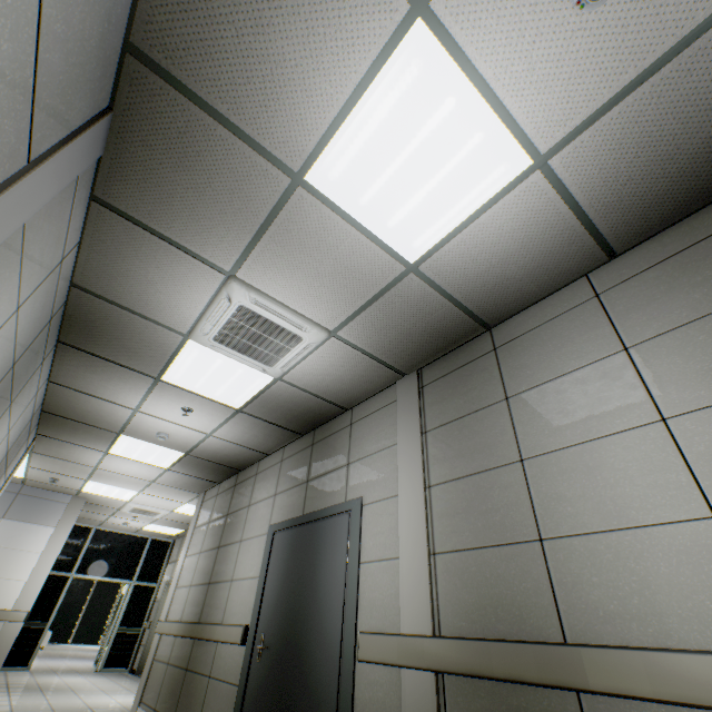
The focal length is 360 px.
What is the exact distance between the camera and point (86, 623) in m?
18.9

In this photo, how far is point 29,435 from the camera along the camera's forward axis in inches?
199

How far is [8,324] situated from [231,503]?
4.68 meters

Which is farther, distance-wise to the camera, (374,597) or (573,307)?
(374,597)

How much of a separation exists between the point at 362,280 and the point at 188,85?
5.06 feet

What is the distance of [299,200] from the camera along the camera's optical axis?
2295 millimetres

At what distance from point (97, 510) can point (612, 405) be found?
11.4 m

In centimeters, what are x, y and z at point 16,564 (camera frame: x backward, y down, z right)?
(-716, 420, -684)

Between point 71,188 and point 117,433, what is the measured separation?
172 inches

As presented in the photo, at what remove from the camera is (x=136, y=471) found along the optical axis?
260 inches

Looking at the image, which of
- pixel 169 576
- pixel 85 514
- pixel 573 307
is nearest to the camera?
pixel 573 307

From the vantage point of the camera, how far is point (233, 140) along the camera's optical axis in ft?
6.68

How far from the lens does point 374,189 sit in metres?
2.21

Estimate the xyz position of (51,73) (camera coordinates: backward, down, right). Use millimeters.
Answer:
(-1345, -1065, -1149)

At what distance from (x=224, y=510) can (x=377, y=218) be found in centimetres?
577

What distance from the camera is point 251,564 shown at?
15.1 feet

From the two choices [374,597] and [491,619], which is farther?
[374,597]

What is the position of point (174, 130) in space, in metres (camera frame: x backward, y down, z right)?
(-2.01, -1.27, -1.03)

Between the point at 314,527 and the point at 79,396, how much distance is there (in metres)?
3.38

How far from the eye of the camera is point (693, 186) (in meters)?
2.09

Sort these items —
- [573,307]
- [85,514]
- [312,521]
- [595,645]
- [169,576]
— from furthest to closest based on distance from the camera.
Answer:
1. [169,576]
2. [85,514]
3. [312,521]
4. [573,307]
5. [595,645]

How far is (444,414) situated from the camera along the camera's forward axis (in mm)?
3133

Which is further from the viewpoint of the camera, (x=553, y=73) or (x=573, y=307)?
(x=573, y=307)
